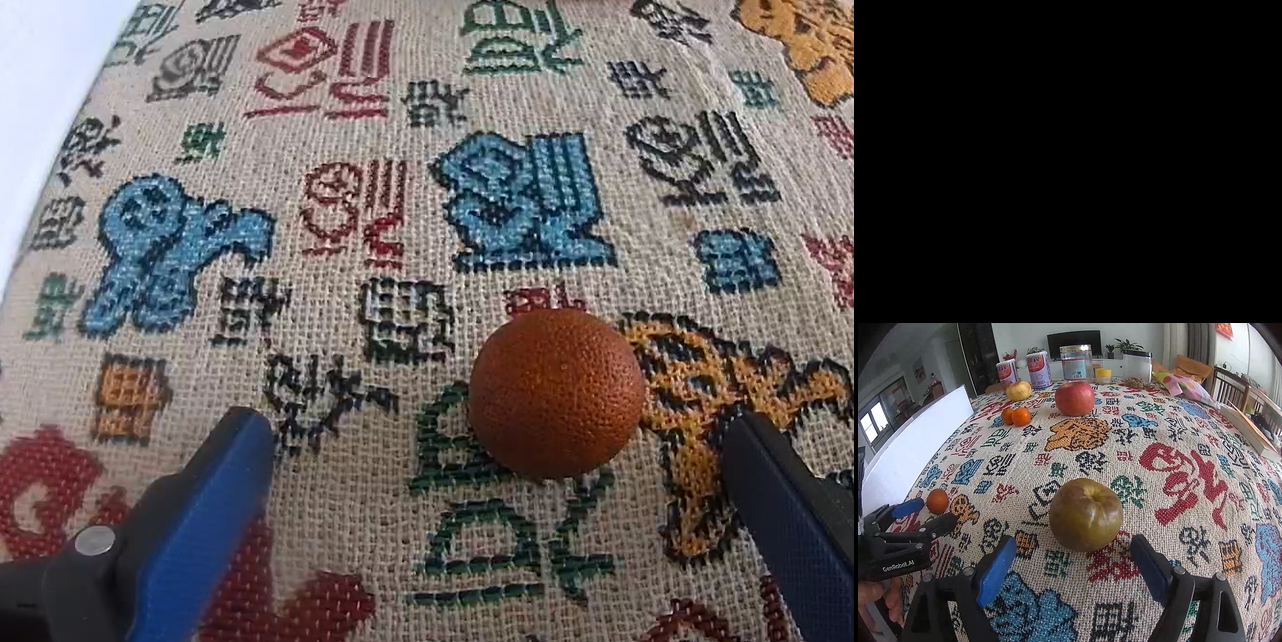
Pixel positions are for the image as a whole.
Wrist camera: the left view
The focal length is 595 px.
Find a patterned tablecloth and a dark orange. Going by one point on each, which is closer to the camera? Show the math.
Patterned tablecloth: pixel (598, 115), depth ~ 17.5 cm
Dark orange: pixel (556, 394), depth ~ 9.4 cm
Depths: 9.4 < 17.5
Closer to the camera: dark orange
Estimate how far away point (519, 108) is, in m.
0.177
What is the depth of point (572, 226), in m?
0.148
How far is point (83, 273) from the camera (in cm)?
13.7
